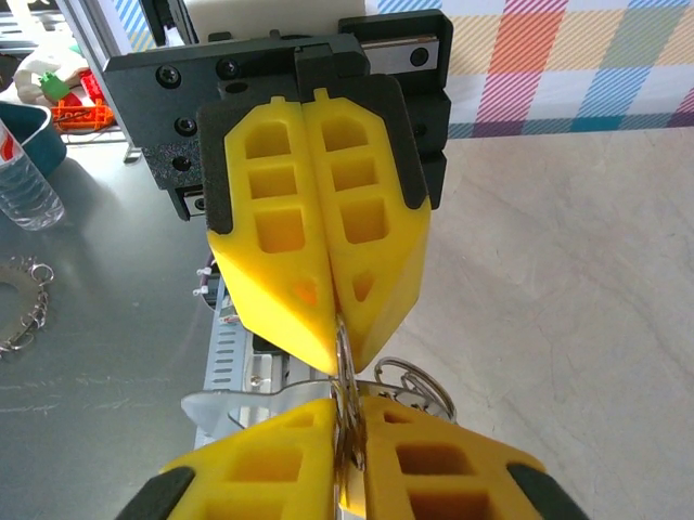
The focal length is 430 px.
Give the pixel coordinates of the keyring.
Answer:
(222, 407)

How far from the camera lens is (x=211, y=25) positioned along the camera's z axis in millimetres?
133

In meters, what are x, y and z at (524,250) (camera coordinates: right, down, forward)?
(0.230, -0.014, 0.535)

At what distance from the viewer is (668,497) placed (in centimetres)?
36.7

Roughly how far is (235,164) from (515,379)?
41.9cm

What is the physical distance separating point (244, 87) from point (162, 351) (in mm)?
410

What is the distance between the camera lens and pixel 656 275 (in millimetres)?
506

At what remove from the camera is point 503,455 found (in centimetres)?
6.6

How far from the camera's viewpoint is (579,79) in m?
0.670

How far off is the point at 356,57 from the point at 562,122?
0.752 metres

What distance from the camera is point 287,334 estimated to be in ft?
0.304

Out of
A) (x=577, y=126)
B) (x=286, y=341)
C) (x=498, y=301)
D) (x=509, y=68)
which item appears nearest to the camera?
(x=286, y=341)

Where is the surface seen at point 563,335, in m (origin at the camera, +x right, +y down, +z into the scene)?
(0.242, 0.081, 0.463)

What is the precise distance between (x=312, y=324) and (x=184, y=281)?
0.473m

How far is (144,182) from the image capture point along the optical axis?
0.630 metres

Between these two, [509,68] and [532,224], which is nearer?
[532,224]

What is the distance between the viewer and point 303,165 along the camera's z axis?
0.097 meters

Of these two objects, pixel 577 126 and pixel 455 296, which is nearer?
pixel 455 296
